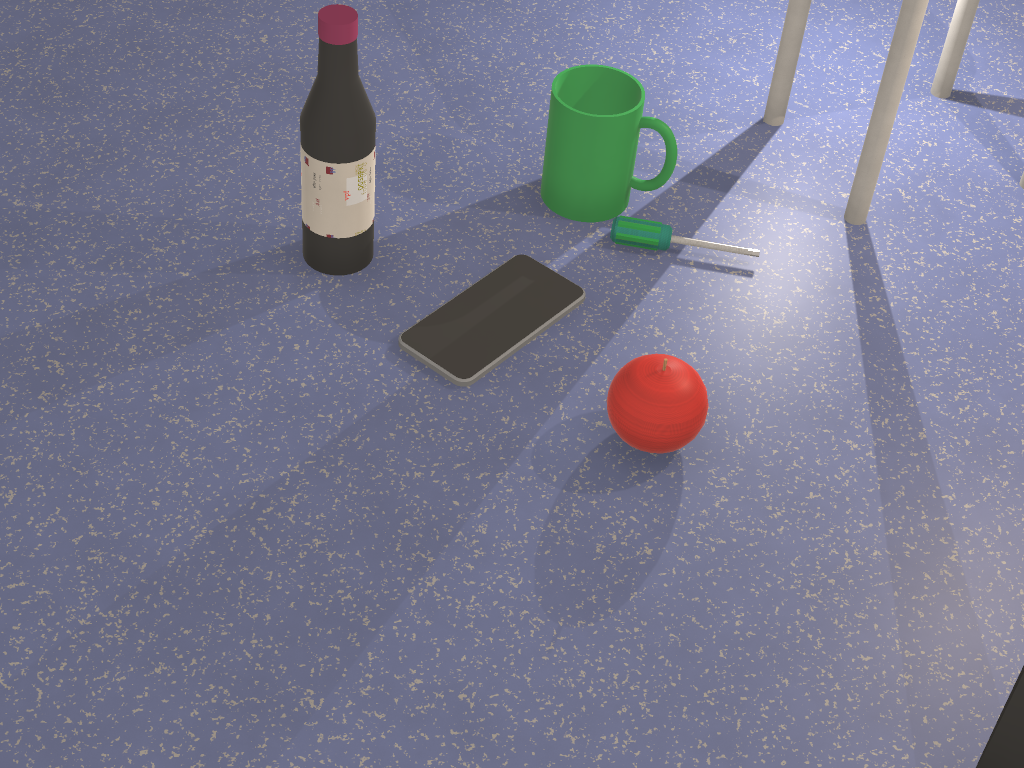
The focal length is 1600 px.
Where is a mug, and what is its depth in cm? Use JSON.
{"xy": [597, 143], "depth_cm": 136.3}
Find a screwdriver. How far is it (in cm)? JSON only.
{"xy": [662, 237], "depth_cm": 138.4}
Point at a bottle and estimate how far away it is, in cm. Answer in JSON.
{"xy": [338, 153], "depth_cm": 125.8}
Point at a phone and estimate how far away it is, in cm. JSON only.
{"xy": [491, 320], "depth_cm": 130.5}
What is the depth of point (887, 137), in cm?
138.5
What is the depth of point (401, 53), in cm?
159.8
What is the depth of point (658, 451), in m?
1.197
